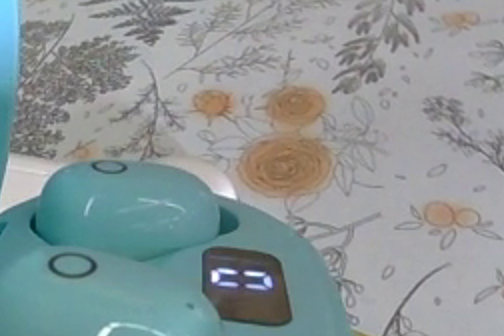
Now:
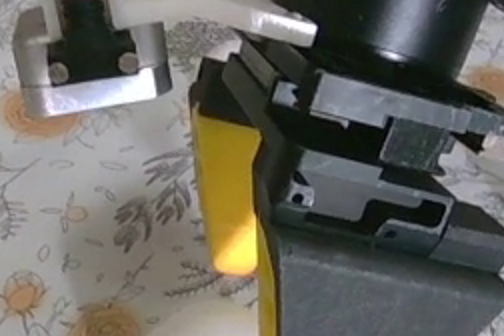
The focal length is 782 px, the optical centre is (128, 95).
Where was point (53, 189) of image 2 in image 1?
out of view
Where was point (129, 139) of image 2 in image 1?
out of view
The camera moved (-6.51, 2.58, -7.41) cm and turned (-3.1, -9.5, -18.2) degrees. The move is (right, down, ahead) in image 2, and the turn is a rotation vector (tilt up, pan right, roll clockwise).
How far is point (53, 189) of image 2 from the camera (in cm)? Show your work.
In image 1: out of view, so can't triangulate
Depth ≈ 36.2 cm
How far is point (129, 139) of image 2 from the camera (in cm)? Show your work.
In image 1: out of view, so can't triangulate
Depth ≈ 38.9 cm
